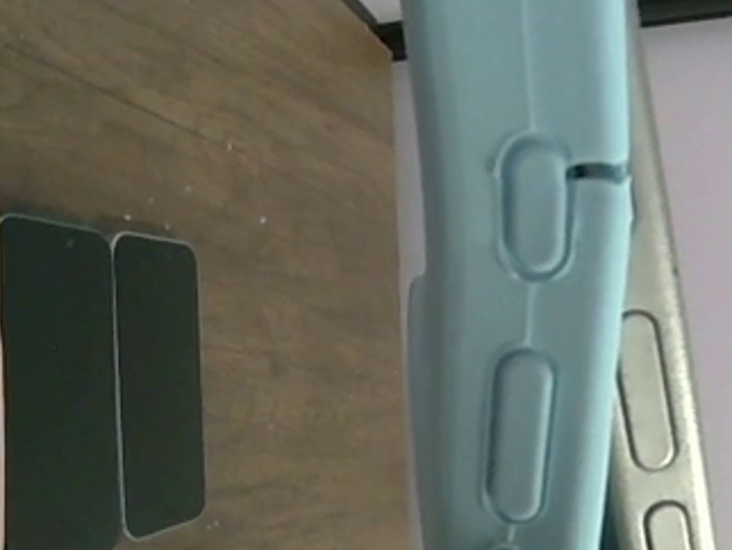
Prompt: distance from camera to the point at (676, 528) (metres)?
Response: 0.065

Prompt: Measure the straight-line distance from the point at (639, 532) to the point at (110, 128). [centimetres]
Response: 42.7

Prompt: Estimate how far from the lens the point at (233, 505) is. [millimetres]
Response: 527

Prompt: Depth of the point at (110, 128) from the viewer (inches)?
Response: 18.0

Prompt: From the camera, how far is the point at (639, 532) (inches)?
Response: 2.6

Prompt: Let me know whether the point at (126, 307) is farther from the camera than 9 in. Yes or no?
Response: yes

